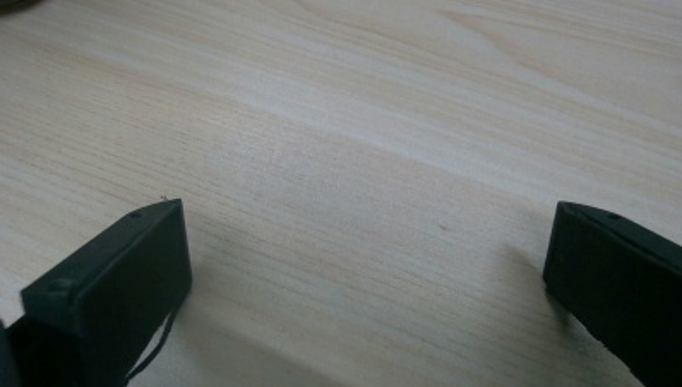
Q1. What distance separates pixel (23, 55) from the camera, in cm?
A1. approx. 13.3 centimetres

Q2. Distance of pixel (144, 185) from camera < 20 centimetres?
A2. yes

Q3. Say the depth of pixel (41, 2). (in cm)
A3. approx. 14.6 centimetres

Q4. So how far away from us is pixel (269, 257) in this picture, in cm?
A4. approx. 10.1 centimetres

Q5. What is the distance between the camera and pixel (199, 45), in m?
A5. approx. 0.137 metres

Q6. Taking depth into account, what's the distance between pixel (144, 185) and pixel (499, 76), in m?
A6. approx. 0.125 metres

